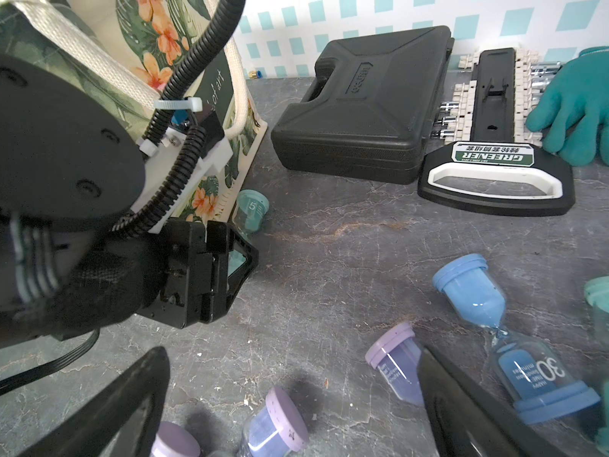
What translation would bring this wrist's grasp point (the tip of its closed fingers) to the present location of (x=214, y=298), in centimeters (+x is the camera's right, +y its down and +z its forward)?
(-6.1, -0.2, 8.4)

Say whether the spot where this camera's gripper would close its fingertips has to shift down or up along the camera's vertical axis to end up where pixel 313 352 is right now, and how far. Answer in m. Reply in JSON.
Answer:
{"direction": "down", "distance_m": 0.059}

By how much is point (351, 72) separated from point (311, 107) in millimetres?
80

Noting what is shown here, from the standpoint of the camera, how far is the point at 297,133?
32.3cm

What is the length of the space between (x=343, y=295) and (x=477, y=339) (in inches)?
4.47

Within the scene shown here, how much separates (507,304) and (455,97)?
26.7 cm

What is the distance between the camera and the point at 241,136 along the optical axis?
39.4 cm

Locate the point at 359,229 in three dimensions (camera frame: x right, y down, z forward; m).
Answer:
(0.063, 0.001, 0.299)

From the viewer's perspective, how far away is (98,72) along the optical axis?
17.1cm

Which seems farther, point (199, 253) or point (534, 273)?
point (534, 273)

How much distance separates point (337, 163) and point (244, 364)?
9.38 inches

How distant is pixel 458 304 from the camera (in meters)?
0.211

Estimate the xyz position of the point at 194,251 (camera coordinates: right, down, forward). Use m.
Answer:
(-0.072, 0.014, 0.164)

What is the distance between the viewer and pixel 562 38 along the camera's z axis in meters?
0.352

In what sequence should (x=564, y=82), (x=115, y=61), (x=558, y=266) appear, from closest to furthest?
(x=115, y=61), (x=558, y=266), (x=564, y=82)

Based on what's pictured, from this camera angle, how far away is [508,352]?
0.596ft

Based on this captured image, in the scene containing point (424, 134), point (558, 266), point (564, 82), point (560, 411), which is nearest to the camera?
point (560, 411)

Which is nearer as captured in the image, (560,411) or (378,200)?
(560,411)

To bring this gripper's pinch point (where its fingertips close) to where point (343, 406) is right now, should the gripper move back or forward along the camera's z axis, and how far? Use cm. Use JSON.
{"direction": "forward", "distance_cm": 11.8}

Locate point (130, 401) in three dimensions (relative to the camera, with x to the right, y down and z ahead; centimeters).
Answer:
(-5.2, 4.8, 7.5)

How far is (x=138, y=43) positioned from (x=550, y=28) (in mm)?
506

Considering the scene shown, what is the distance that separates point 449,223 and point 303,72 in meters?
0.467

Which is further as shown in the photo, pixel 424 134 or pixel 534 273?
pixel 424 134

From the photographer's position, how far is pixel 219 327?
11.07 inches

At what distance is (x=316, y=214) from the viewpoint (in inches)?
12.86

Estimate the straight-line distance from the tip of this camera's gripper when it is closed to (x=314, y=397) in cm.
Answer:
15.4

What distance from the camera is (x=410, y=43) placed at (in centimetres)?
35.6
